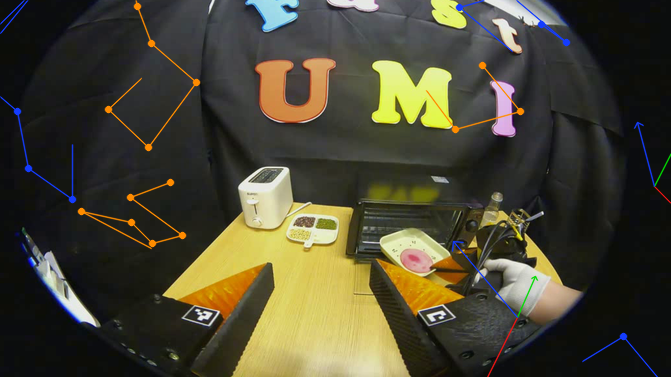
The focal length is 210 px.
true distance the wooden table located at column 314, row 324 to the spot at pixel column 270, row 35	101.7 cm
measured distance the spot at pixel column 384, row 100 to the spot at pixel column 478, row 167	52.1 cm
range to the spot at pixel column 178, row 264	64.1 cm
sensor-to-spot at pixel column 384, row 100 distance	68.8 cm
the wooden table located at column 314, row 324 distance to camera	31.5 cm
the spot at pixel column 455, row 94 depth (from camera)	65.8 cm
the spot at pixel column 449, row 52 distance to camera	58.3 cm
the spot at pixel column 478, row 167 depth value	74.8 cm
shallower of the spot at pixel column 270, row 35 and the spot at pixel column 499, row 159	the spot at pixel column 270, row 35
